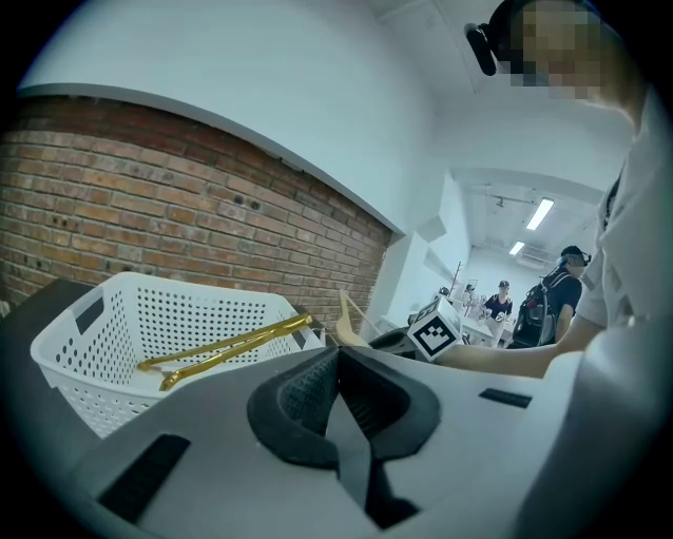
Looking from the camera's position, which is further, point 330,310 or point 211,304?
point 330,310

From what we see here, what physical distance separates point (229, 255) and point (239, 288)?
156 mm

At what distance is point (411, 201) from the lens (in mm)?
1156

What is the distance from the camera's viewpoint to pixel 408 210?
1154mm

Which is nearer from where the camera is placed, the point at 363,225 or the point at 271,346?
the point at 271,346

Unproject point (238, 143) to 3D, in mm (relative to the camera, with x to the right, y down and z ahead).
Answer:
(-390, -499, 473)

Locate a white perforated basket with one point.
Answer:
[116, 327]

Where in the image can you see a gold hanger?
(226, 345)

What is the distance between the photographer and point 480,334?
176.7 cm

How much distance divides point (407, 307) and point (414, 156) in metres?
1.381

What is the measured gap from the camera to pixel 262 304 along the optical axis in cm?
35.0

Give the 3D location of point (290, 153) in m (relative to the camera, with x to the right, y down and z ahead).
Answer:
(-0.178, -0.447, 0.518)

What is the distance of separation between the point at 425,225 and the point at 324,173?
0.937 meters

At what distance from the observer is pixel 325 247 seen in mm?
907

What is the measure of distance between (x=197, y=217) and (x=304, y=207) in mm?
473

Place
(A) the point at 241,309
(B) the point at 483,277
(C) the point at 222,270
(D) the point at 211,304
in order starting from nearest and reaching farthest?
(D) the point at 211,304
(A) the point at 241,309
(C) the point at 222,270
(B) the point at 483,277

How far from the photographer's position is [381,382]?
6.6cm

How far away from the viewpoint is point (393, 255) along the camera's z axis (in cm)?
128.3

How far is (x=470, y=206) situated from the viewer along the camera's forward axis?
2546mm
